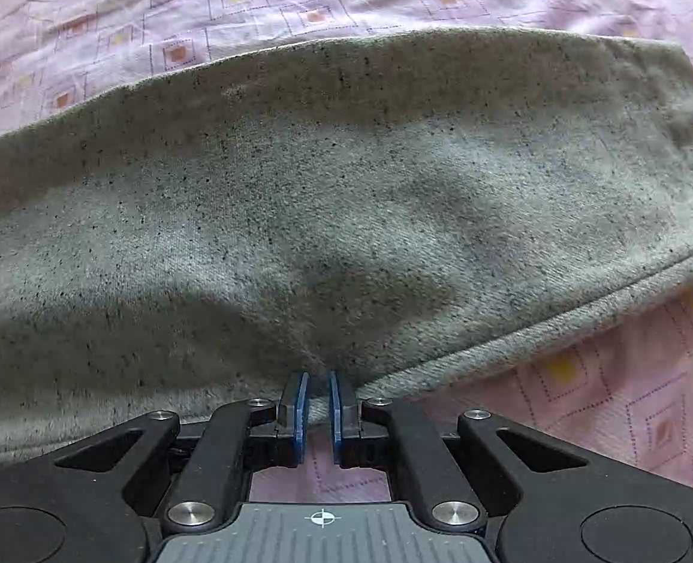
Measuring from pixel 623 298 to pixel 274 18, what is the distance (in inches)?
8.97

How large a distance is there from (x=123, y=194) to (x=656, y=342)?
0.230 meters

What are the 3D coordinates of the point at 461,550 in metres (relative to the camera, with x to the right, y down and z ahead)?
(0.016, 0.035, 0.050)

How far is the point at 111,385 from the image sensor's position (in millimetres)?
148

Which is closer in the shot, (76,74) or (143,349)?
(143,349)

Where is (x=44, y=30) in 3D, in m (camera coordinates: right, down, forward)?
(-0.238, -0.202, 0.253)

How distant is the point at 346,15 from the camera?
0.221m

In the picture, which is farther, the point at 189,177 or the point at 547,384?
the point at 189,177

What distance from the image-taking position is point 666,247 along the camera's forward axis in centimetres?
15.0

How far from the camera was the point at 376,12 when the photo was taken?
0.221m

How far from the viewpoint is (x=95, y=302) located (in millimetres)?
152

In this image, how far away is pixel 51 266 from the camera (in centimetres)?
16.0

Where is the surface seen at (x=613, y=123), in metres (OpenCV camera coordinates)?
(0.125, -0.073, 0.171)

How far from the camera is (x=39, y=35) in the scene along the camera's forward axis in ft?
0.824

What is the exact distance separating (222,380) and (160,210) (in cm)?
7.2

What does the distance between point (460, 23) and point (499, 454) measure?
0.757 feet

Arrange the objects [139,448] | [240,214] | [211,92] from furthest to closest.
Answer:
[211,92] → [240,214] → [139,448]

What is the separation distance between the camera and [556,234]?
6.10 inches

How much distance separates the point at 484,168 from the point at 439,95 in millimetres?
37

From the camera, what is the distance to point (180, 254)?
0.514ft

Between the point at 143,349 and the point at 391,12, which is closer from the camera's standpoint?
the point at 143,349

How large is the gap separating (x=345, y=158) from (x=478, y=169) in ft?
0.168

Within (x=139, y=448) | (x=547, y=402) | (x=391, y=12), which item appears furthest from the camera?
(x=391, y=12)
